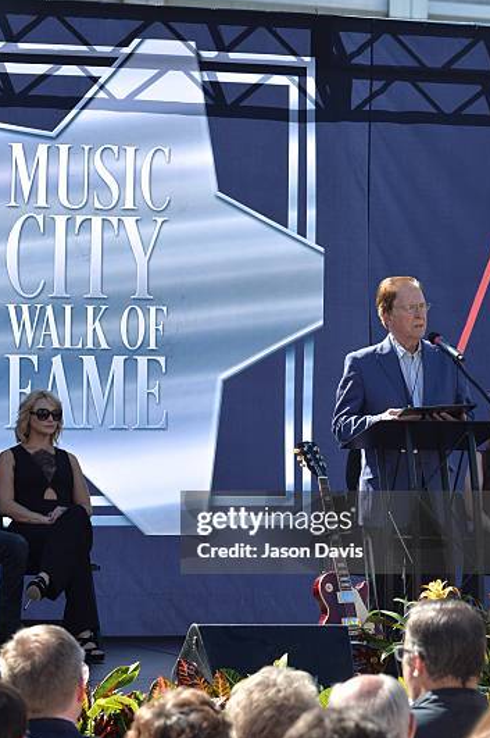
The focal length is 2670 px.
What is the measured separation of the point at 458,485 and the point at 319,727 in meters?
9.16

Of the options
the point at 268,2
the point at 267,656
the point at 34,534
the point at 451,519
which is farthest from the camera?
the point at 268,2

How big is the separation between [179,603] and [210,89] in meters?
2.42

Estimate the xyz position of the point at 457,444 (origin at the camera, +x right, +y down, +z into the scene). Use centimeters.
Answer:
(73, 26, 918)

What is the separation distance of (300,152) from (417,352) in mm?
3019

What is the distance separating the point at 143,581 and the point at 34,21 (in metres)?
2.64

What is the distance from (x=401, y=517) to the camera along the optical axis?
9.34 metres

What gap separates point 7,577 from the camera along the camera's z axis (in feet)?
35.0

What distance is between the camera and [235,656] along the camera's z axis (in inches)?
301

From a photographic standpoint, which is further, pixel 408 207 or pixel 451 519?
pixel 408 207

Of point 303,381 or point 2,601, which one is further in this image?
point 303,381

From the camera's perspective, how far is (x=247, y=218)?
12.8 m

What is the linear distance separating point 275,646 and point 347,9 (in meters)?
8.47

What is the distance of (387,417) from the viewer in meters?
8.79

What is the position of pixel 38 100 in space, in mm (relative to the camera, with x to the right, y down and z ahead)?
(-960, -1243, 12417)

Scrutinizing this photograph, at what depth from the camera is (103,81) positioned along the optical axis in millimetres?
12507

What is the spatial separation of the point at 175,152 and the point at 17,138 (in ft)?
2.47

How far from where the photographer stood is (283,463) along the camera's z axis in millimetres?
12537

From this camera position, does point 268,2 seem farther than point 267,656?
Yes

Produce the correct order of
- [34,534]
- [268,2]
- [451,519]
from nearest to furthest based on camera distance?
[451,519] < [34,534] < [268,2]

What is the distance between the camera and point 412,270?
12.7 m

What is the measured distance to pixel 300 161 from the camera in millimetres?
12803

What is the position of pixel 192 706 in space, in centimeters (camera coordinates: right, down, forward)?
(-8, 50, 398)
